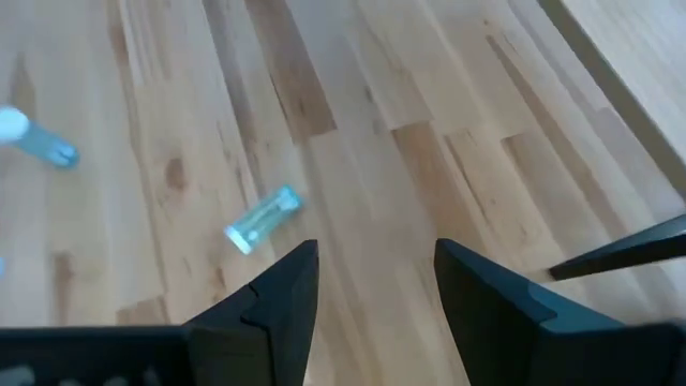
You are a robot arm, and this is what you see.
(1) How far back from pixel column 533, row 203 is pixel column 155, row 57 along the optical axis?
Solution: My estimate is 5.9 cm.
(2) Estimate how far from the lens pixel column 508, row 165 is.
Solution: Roughly 30.9 cm.
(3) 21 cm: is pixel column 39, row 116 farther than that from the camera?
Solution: Yes
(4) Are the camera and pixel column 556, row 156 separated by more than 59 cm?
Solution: No
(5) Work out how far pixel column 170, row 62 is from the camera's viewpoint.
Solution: Its depth is about 35.3 cm.
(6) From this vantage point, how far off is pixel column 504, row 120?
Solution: About 32.5 cm from the camera.
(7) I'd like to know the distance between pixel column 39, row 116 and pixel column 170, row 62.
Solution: It comes to 13.4 cm.
